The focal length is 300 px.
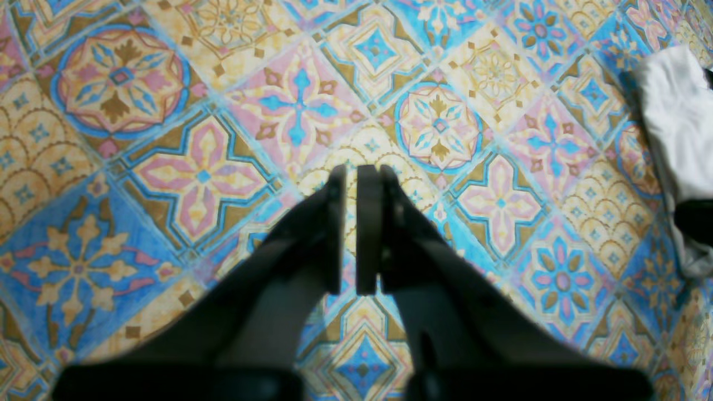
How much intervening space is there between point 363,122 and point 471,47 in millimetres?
147

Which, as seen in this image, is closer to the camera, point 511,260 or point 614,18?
point 511,260

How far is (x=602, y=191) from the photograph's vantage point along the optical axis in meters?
0.302

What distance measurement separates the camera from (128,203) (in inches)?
8.01

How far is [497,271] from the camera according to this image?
258 millimetres

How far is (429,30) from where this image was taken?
29.3 cm

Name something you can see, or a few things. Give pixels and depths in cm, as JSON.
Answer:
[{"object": "shirt", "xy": [674, 128], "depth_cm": 33.7}]

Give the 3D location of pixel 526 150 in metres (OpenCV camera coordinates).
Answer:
(0.158, -0.052, 0.290)

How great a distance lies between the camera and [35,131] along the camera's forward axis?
0.200m

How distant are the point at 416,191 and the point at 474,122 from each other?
94 mm

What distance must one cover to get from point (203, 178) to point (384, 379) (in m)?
0.195

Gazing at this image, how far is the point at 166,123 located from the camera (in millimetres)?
219

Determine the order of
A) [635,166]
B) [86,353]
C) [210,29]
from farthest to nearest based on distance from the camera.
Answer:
[635,166]
[210,29]
[86,353]

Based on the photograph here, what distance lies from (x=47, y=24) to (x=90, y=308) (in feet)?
0.681

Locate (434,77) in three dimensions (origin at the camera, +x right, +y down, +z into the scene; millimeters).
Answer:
(68, -118, 283)

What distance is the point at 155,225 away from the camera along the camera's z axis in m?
0.204

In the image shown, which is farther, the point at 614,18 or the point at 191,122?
the point at 614,18

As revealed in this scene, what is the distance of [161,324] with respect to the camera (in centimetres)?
19.3
